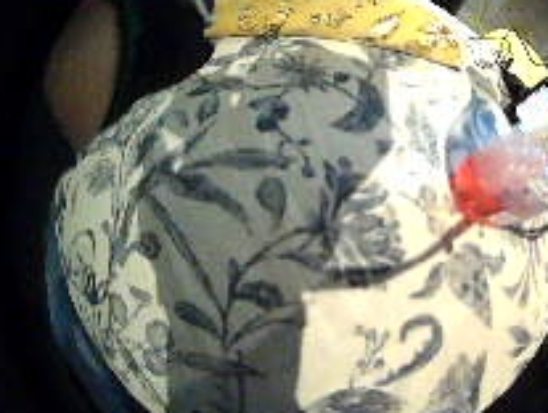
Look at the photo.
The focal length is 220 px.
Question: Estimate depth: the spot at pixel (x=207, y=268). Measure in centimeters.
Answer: 13.0

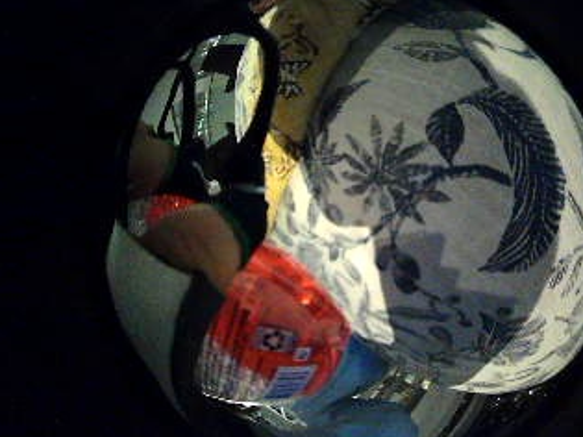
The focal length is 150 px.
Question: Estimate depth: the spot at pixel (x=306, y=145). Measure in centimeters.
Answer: 11.6

